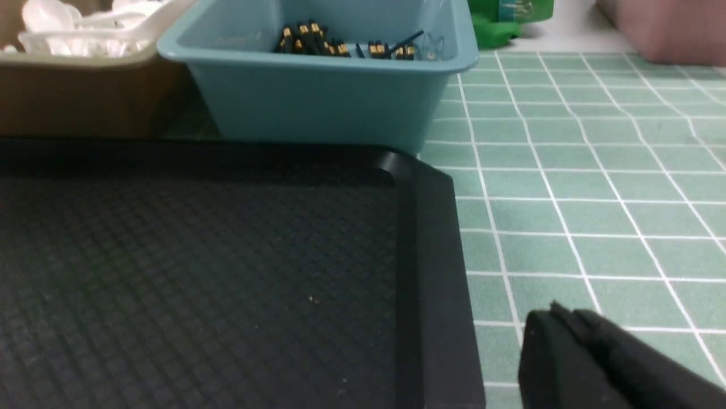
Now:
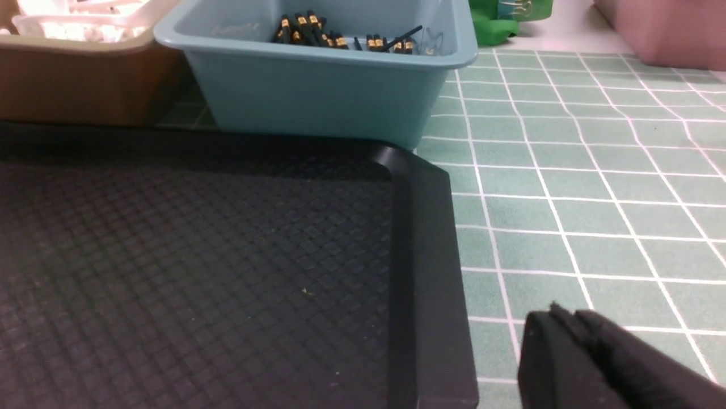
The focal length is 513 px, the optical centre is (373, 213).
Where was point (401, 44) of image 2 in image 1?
[403, 49]
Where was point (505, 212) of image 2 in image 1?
[510, 215]
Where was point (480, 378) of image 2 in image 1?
[487, 383]
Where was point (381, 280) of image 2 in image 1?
[387, 286]
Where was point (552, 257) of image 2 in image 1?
[558, 258]
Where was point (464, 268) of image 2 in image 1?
[469, 272]
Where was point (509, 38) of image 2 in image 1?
[511, 40]
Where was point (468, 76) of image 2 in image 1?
[470, 79]
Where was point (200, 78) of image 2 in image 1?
[203, 90]
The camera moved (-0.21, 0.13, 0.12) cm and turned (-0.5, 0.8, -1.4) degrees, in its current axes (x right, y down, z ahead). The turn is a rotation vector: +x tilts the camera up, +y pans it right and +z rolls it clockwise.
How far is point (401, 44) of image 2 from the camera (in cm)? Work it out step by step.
In image 1: (403, 49)
Lens distortion: small
With the camera's turn undone = (403, 49) rotated by (0.5, -0.8, 1.4) degrees = (400, 45)
Disparity in x = 400 - 401 = -1 px, too small to triangulate
Depth by eye ~ 57.6 cm
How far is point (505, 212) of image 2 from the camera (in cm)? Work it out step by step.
In image 1: (510, 215)
Lens distortion: small
With the camera's turn undone = (510, 215) rotated by (0.5, -0.8, 1.4) degrees = (502, 214)
Disparity in x = 502 - 505 = -3 px, too small to triangulate
Depth by eye ~ 36.6 cm
